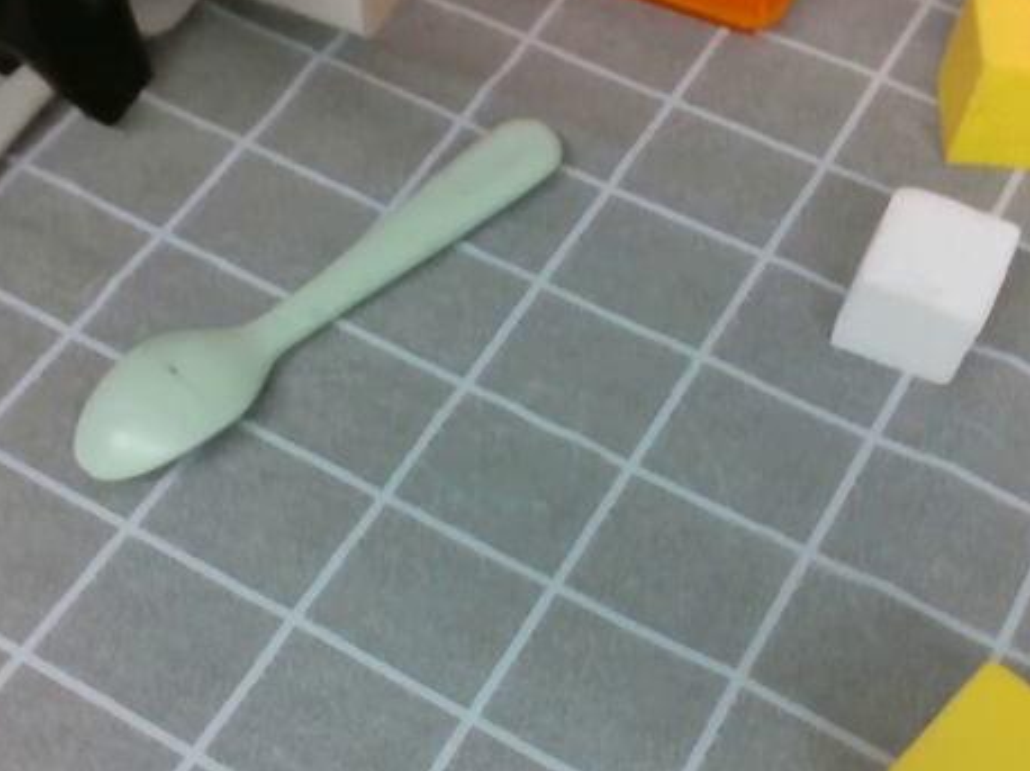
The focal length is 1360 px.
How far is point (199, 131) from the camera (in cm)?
38.5
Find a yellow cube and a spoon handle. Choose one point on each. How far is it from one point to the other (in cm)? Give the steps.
Yellow cube: at (1024, 82), depth ≈ 35.8 cm
Spoon handle: at (520, 151), depth ≈ 37.2 cm
Gap across the image ≈ 13.1 cm
Depth gap = 37.2 − 35.8 = 1.4 cm
Distance = √(gap across the image² + depth gap²) = √(13.1² + 1.4²) = 13.2 cm
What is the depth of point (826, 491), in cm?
33.4
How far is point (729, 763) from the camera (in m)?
0.301
